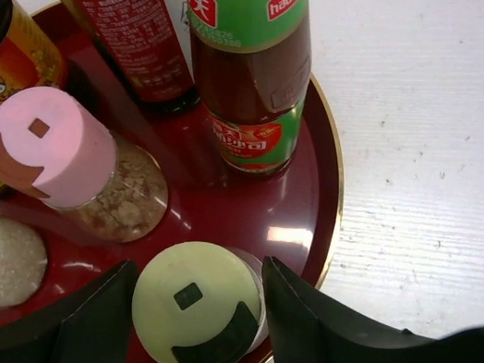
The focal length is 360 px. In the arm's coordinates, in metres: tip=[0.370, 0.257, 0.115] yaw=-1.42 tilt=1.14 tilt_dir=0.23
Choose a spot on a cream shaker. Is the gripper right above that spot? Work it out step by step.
Cream shaker: pixel (196, 304)
Spot straight below the gripper: (199, 266)
Error right in the picture ≈ 0.003 m
Error up in the picture ≈ -0.016 m
Picture right, in the arm's axes = (cos(yaw), sin(yaw)) = (cos(-1.42), sin(-1.42)) = (0.150, -0.989)
Picture up, in the arm's axes = (-sin(yaw), cos(yaw)) = (0.989, 0.150)
Move = error right · picture right + error up · picture up = 0.003 · (0.150, -0.989) + (-0.016) · (0.989, 0.150) = (-0.015, -0.005) m
Goal = tip + move = (0.370, 0.257) + (-0.015, -0.005) = (0.355, 0.252) m
Distance to move = √((-0.015)² + (-0.005)²) = 0.016 m
Lined up (within 0.02 m)? 0.016 < 0.02, so yes
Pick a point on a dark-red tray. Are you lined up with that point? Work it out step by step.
Dark-red tray: pixel (219, 202)
Spot straight below the gripper: (199, 266)
Error right in the picture ≈ -0.004 m
Error up in the picture ≈ 0.054 m
Picture right, in the arm's axes = (cos(yaw), sin(yaw)) = (cos(-1.42), sin(-1.42)) = (0.150, -0.989)
Picture up, in the arm's axes = (-sin(yaw), cos(yaw)) = (0.989, 0.150)
Move = error right · picture right + error up · picture up = -0.004 · (0.150, -0.989) + 0.054 · (0.989, 0.150) = (0.053, 0.012) m
Goal = tip + move = (0.370, 0.257) + (0.053, 0.012) = (0.423, 0.269) m
Distance to move = √(0.053² + 0.012²) = 0.054 m
Lined up (within 0.02 m)? 0.054 ≥ 0.02, so no
